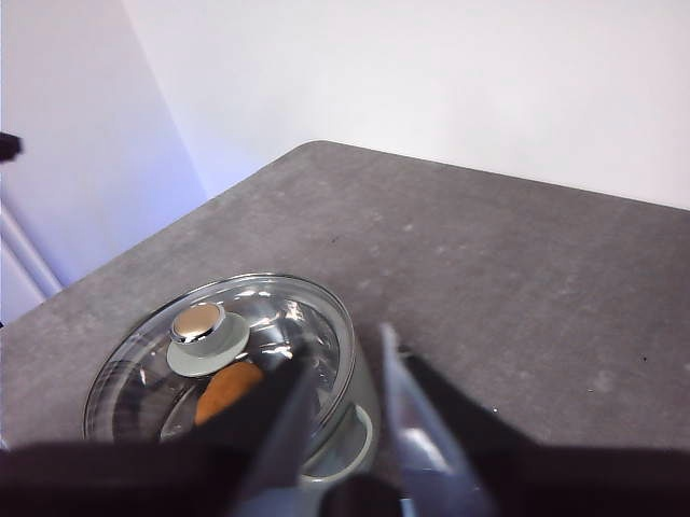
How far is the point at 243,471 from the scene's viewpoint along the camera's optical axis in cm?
6.9

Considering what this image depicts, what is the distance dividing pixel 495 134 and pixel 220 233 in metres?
0.507

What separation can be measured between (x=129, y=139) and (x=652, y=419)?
1436 millimetres

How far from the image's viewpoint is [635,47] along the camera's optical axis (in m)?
0.613

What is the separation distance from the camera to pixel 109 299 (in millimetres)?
770

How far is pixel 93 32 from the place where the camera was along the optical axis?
1265 millimetres

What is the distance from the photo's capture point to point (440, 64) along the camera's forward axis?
0.810 meters

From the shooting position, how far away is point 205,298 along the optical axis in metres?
0.493

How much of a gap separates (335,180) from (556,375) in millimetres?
574

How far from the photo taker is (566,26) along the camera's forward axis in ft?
2.142

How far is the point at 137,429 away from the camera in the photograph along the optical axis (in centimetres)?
44.6

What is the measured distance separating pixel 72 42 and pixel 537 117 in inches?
45.70

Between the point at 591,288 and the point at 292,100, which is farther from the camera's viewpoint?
the point at 292,100

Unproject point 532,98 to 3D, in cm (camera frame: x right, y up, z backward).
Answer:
(27.0, 24.1, -74.0)

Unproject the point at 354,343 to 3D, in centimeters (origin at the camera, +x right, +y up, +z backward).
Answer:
(0.0, -7.5, -42.0)

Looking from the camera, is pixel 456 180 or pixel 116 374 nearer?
pixel 116 374

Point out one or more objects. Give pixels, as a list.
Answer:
- potato (224, 394)

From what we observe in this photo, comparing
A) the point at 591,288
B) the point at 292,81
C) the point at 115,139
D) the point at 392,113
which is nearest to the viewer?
the point at 591,288
